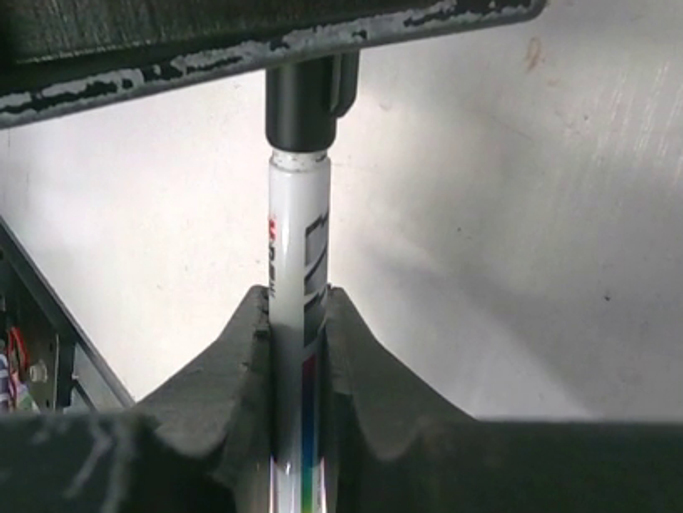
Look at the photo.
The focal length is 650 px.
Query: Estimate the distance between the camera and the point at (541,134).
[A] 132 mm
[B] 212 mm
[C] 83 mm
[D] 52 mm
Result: A
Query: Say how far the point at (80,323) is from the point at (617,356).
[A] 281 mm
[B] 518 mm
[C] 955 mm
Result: A
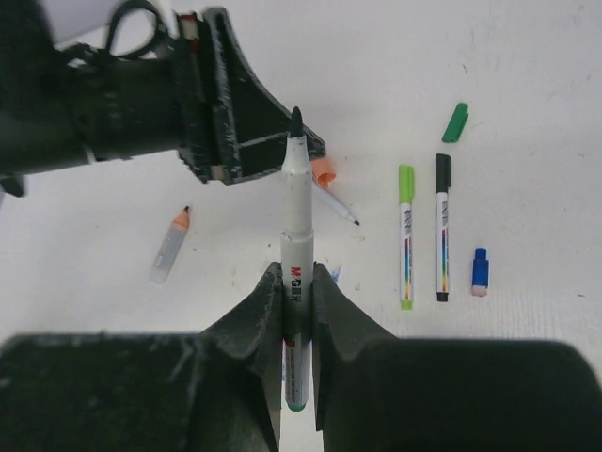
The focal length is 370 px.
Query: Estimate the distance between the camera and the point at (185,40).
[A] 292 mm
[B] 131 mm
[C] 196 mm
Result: C
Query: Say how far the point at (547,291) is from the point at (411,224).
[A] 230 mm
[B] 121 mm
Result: B
